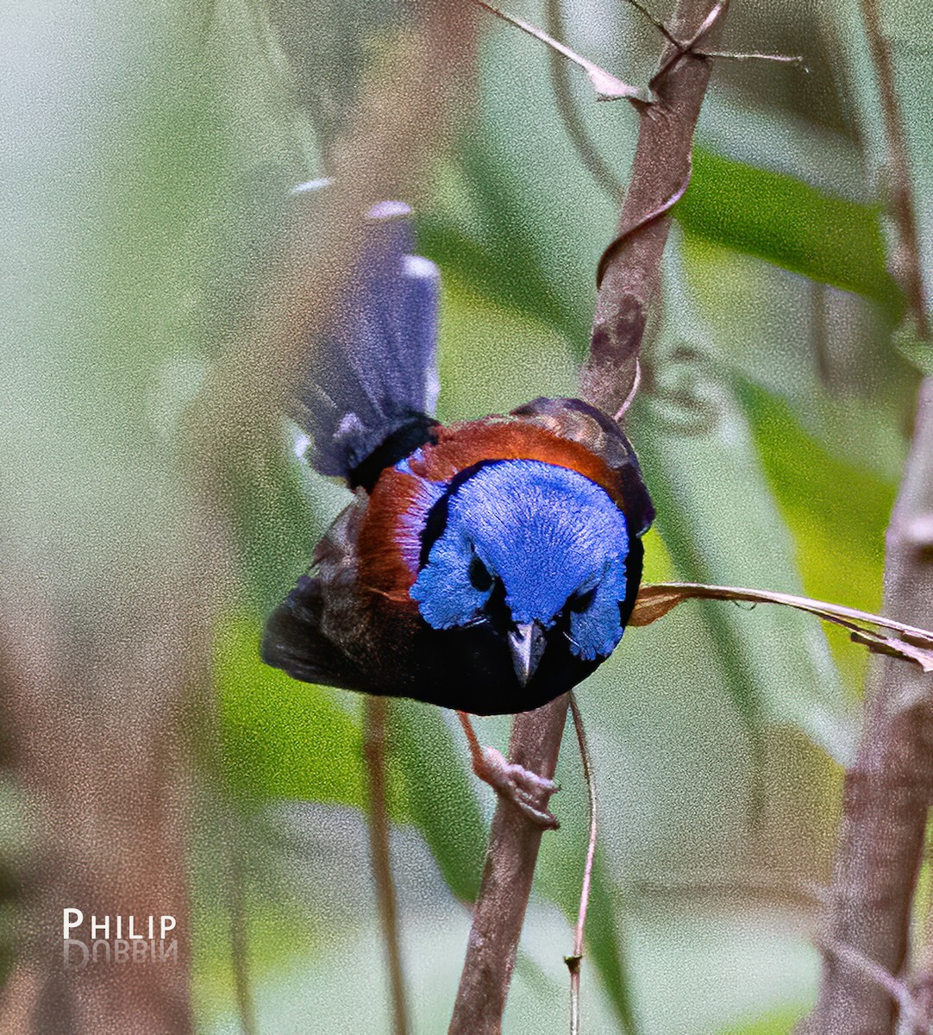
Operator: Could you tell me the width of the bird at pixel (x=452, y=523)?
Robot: It's about 43 mm across.
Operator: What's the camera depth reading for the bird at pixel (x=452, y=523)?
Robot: It's about 185 mm away.
